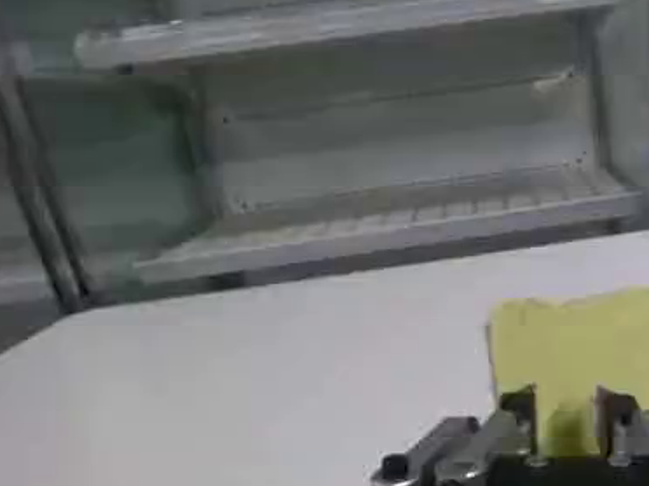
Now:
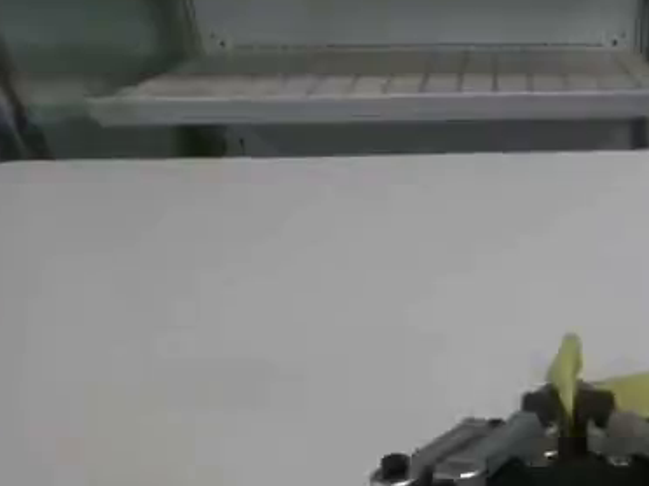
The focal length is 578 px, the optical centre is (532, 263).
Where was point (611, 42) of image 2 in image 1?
[576, 161]
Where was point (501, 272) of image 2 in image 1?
[458, 335]
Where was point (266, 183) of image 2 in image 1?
[283, 299]
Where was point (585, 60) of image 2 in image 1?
[554, 178]
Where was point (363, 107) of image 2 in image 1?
[364, 240]
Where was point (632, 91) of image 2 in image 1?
[591, 198]
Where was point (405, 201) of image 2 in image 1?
[389, 298]
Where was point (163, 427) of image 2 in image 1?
[217, 452]
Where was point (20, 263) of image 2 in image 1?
[108, 372]
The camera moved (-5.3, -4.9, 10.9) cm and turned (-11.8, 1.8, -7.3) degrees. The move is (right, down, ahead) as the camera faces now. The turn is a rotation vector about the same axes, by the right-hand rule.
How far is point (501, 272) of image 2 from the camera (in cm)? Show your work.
Same point in image 1: (458, 335)
Lens distortion: small
Without the rotation = (458, 335) rotated by (11.8, -1.8, 7.3) degrees = (439, 205)
Disparity in y = 205 − 272 = -67 px
Pixels from centre = 205 − 263 = -58 px
Depth = (focal length × move down − pixels from centre × move ahead) ÷ disparity = (578 × (-4.9) − (-58) × 10.9) ÷ (-67) = (-2832.2 − (-632.2)) ÷ (-67) = -2200 ÷ (-67) = 32.8 cm
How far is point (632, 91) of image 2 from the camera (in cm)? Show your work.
Same point in image 1: (591, 198)
Lens distortion: small
Without the rotation = (591, 198) rotated by (11.8, -1.8, 7.3) degrees = (591, 81)
Disparity in x = 591 − 632 = -41 px
Pixels from centre = 591 − 532 = 59 px
Depth = (focal length × move right − pixels from centre × move ahead) ÷ disparity = (578 × (-5.3) − 59 × 10.9) ÷ (-41) = (-3063.4 − 643.1) ÷ (-41) = -3706.5 ÷ (-41) = 90.4 cm
